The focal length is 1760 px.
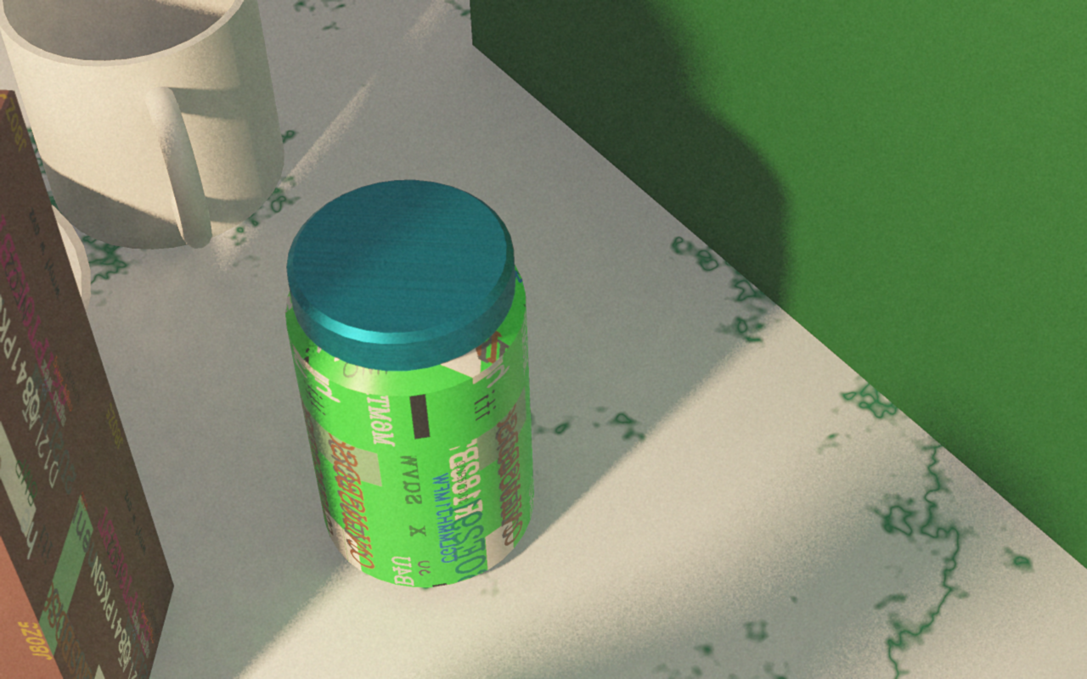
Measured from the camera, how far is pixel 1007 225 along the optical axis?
0.49 m

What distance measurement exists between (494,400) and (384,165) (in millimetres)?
207

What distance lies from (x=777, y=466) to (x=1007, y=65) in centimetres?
16.3

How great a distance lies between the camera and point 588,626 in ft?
1.74

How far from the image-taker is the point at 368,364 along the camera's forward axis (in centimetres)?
46.2

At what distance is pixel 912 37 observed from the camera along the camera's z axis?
0.49 m

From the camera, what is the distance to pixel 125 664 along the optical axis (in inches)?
19.58

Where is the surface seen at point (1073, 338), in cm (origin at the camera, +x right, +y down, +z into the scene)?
(14.9, 0.0, 49.3)

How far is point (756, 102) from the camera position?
0.57 metres

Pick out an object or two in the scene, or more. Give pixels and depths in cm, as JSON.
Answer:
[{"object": "jar", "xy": [413, 379], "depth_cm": 46.6}]

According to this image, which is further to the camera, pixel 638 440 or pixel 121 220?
pixel 121 220

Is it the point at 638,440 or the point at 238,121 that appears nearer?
the point at 638,440

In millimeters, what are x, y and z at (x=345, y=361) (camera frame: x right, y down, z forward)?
(-52, 6, 464)

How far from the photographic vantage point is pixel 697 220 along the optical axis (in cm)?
63.3

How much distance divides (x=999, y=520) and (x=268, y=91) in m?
0.30

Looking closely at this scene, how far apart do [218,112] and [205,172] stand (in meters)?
0.03

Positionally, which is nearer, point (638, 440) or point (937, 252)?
point (937, 252)

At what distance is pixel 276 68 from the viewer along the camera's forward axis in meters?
0.71
